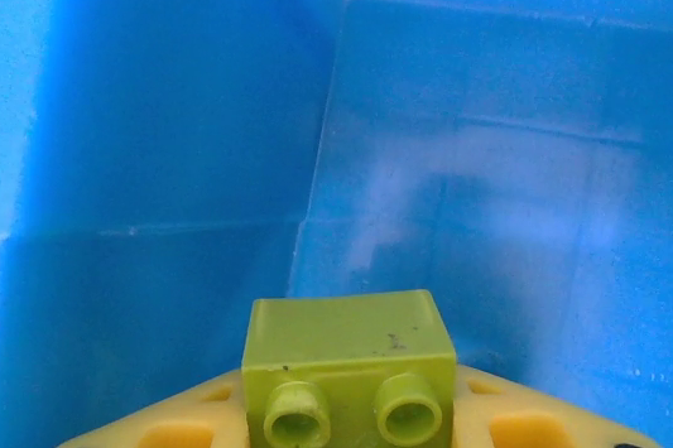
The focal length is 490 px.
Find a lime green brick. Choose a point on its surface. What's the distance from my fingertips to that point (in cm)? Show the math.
Where the fingertips would meet: at (349, 392), depth ≈ 9.3 cm
Lime green brick: at (349, 376), depth ≈ 7.2 cm
Ahead = object depth - fingertip depth = 7.2 - 9.3 = -2.1 cm
Right of the fingertips ≈ 0.0 cm
Down from the fingertips ≈ -1.1 cm
Distance = sqrt(ahead^2 + right^2 + down^2) = sqrt((-2.1)^2 + 0.0^2 + (-1.1)^2) = 2.4 cm
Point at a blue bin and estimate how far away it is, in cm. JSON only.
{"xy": [229, 104], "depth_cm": 10.0}
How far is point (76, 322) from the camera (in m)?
0.07
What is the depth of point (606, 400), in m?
0.14
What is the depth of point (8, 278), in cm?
5.8
